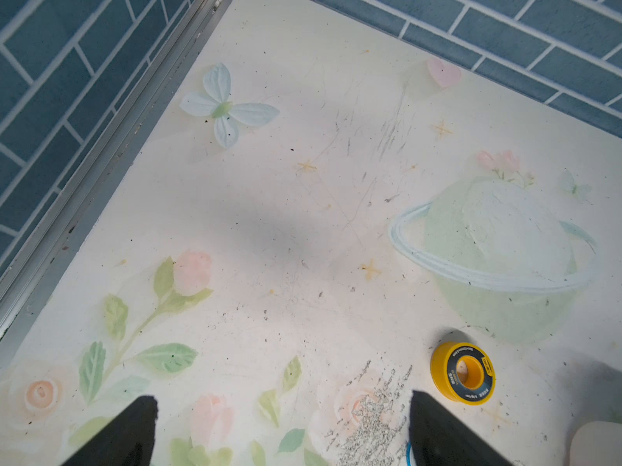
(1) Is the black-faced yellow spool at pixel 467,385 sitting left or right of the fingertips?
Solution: right
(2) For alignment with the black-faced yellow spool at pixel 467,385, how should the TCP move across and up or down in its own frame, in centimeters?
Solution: right by 18.6 / down by 14.3
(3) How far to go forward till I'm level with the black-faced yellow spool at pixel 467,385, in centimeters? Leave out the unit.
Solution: 11.3
